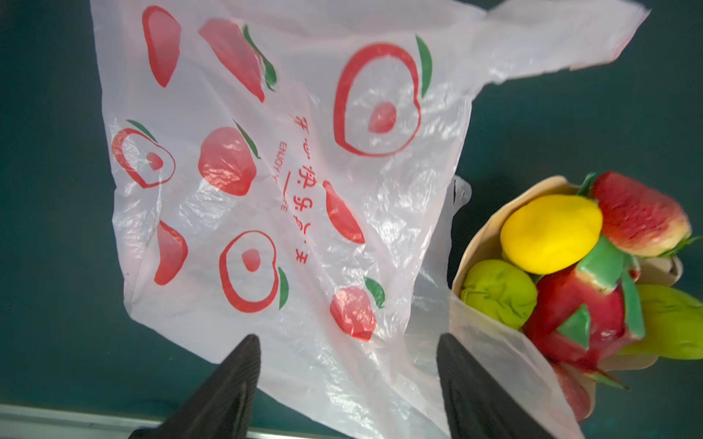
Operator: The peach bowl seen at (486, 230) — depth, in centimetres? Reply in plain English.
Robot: In this image, the depth of the peach bowl seen at (486, 230) is roughly 25.1 centimetres.
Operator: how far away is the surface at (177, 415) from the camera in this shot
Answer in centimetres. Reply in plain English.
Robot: The depth of the surface at (177, 415) is 5.7 centimetres.
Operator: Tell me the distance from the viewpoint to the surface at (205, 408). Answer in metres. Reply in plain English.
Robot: Looking through the camera, the surface at (205, 408) is about 0.061 metres away.
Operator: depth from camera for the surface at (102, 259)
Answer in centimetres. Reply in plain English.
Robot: The surface at (102, 259) has a depth from the camera of 27.3 centimetres.
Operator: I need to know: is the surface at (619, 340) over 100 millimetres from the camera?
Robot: Yep.
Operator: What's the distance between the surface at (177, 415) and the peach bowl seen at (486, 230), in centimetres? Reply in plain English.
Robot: The real-world distance between the surface at (177, 415) and the peach bowl seen at (486, 230) is approximately 26.9 centimetres.
